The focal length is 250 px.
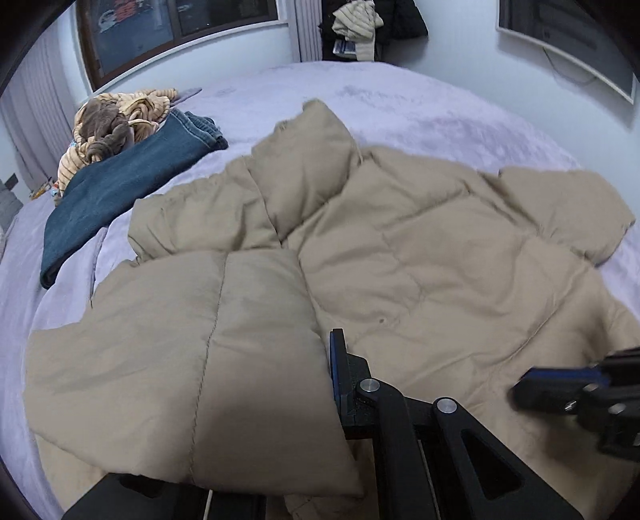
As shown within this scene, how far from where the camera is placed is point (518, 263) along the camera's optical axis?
0.477 ft

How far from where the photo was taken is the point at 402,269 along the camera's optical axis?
0.158m

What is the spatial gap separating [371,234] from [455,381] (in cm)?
11.4

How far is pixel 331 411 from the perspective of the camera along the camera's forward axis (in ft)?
0.243

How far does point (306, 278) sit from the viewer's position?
168 mm

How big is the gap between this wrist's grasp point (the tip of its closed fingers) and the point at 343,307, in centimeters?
2.8

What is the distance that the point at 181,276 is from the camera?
0.151 metres

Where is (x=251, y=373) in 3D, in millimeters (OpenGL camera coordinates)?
(-27, -38, -88)

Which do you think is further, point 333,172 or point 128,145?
point 128,145

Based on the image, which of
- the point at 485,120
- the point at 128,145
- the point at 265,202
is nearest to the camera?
the point at 265,202

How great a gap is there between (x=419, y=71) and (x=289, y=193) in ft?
5.817

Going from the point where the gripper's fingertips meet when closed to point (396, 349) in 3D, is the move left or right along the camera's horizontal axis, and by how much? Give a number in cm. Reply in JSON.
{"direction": "right", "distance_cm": 4.1}

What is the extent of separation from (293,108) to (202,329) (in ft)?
1.663

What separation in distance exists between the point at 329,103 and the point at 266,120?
0.489 ft

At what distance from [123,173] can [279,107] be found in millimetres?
356

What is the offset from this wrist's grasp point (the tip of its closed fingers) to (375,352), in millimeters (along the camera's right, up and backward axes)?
(30, -8, 0)

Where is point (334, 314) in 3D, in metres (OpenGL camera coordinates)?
(0.007, -0.024, -0.150)

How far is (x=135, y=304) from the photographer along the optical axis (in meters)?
0.139

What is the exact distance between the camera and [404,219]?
176mm

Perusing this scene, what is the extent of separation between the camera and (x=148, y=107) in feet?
1.504

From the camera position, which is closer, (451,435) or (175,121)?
(451,435)

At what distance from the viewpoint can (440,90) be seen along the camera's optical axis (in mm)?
459

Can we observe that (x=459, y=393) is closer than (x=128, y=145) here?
Yes

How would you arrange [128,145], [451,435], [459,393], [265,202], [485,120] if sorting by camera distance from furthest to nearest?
[128,145] > [485,120] > [265,202] > [459,393] > [451,435]

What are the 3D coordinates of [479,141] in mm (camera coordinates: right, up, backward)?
(260, 221, -306)

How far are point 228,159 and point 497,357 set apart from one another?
1.252 ft

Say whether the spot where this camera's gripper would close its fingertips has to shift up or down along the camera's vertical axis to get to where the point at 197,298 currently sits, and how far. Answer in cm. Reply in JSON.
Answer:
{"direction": "up", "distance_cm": 2.1}
